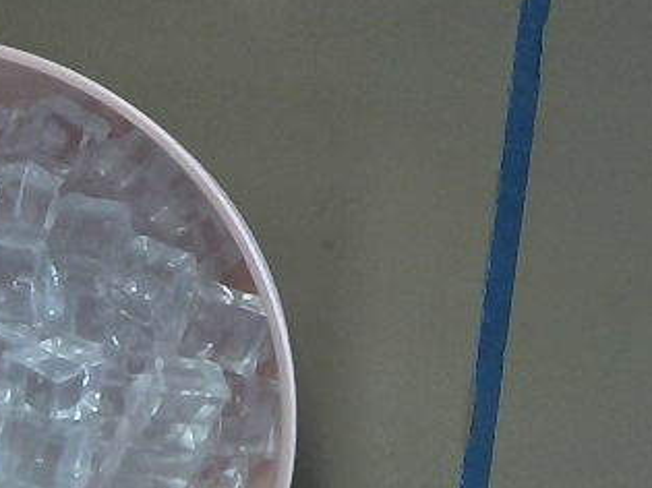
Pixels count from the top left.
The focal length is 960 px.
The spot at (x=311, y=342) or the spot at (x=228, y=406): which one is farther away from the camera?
the spot at (x=311, y=342)
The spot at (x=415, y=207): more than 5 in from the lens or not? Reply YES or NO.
YES
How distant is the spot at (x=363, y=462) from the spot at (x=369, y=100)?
5.1 in
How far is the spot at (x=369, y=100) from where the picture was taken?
13.3 in
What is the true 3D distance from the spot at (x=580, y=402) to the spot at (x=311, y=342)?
3.9 in
